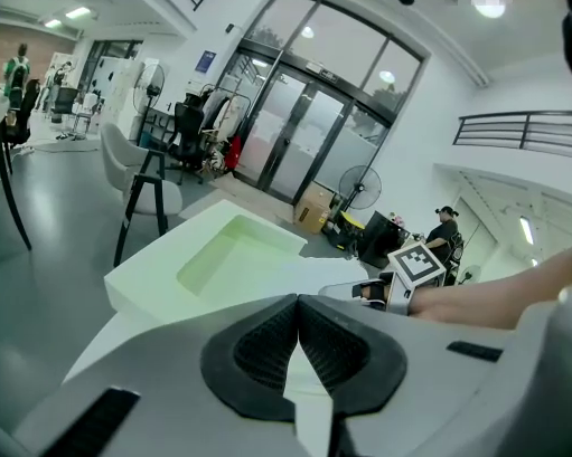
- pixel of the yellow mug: Not found
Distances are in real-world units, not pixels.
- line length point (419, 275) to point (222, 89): 3.63 meters
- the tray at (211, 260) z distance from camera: 0.30 meters
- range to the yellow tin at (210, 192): Can't see any yellow tin
